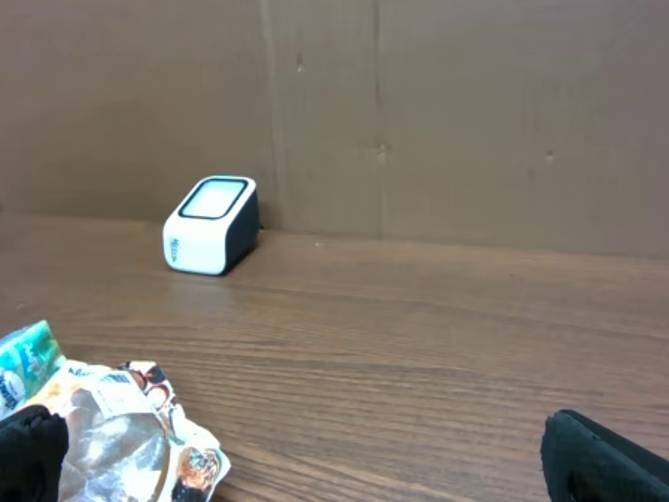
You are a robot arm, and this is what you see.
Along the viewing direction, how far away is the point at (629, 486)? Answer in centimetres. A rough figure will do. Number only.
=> 7
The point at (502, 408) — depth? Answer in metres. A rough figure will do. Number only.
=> 0.36
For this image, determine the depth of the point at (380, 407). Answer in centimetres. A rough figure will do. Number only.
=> 37
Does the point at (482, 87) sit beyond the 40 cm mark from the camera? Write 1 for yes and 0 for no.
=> 1
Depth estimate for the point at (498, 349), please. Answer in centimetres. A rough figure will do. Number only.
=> 42
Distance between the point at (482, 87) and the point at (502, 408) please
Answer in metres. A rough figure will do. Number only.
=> 0.36
